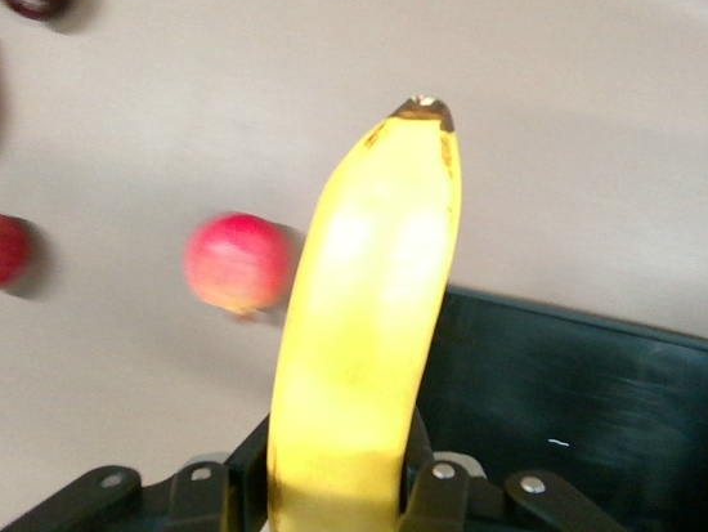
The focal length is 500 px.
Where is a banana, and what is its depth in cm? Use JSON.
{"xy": [363, 330], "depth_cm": 11.3}
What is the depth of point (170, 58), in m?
0.44
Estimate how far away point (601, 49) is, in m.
0.39
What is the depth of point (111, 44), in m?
0.44
